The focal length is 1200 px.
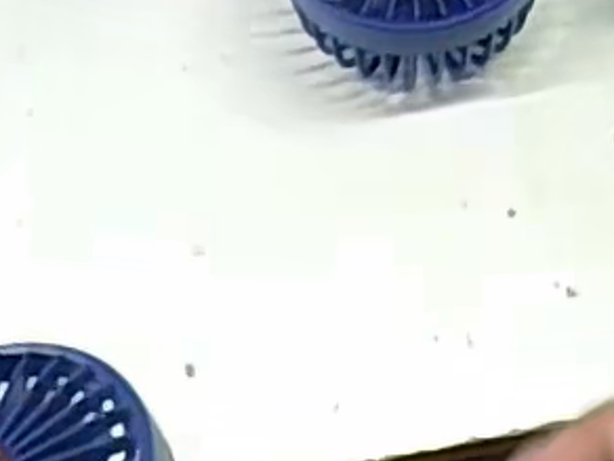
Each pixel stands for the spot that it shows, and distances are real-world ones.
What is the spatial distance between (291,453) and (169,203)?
0.096 m

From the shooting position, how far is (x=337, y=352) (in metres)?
0.381

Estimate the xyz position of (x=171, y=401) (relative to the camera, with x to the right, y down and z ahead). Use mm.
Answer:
(-42, 53, 377)

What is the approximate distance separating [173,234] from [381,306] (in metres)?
0.074

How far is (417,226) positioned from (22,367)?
0.154 m

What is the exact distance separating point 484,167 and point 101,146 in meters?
0.131

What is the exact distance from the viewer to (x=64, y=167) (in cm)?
41.1

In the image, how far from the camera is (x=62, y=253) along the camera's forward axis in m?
0.399

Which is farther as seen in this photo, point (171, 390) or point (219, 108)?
point (219, 108)

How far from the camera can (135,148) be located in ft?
1.358

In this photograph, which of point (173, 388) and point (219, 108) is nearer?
point (173, 388)

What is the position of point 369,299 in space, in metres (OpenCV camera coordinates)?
(0.020, 0.022, 0.388)

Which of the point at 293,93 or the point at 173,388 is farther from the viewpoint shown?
the point at 293,93

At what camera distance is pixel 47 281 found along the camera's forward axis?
396mm

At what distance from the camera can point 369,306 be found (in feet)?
1.269

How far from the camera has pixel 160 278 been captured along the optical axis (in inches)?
15.53

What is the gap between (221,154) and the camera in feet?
1.355

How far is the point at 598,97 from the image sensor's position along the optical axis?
1.359 feet

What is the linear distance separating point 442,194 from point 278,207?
0.055 meters

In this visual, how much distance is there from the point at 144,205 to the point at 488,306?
12.0 centimetres

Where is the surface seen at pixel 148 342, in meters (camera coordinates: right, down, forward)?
(-0.050, 0.036, 0.385)
